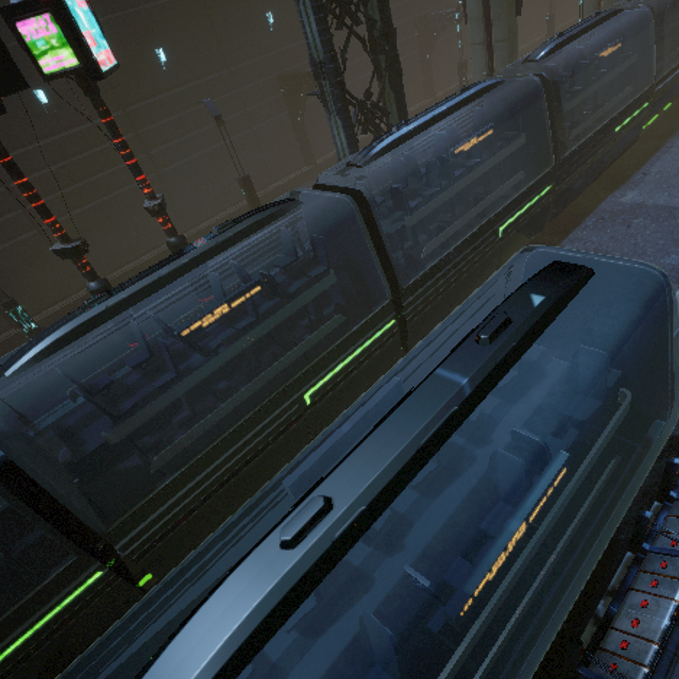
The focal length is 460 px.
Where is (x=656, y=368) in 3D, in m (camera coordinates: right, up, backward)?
(4.61, -0.43, -6.29)

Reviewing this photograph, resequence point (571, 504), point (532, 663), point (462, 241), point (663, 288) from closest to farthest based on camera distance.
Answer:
point (532, 663), point (663, 288), point (571, 504), point (462, 241)

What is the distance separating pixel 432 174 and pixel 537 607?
34.8 ft

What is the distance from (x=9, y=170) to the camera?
11.2 meters

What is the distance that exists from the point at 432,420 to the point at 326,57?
44.2 feet

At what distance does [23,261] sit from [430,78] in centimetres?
2818

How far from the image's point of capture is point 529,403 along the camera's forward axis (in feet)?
21.5

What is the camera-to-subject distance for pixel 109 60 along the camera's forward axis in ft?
39.4

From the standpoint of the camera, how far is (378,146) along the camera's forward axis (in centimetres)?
1174

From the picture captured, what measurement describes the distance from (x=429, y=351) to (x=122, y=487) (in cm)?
925

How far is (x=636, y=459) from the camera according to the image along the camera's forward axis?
249 inches

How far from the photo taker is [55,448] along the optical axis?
14.5 meters

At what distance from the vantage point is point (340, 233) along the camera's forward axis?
38.2ft

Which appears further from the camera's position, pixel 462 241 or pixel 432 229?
pixel 432 229

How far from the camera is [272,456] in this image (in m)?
10.8

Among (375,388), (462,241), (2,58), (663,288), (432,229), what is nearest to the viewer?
(663,288)

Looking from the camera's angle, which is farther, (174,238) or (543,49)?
(543,49)

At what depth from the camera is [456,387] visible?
4.38 meters

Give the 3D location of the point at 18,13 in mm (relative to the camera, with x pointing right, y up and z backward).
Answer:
(-5981, 6071, -10013)

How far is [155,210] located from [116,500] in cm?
737

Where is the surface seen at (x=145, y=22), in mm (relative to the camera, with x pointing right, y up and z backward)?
(-8413, 13895, -22910)

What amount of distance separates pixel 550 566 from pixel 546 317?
3.05 meters

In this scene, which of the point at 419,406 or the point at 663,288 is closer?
the point at 419,406
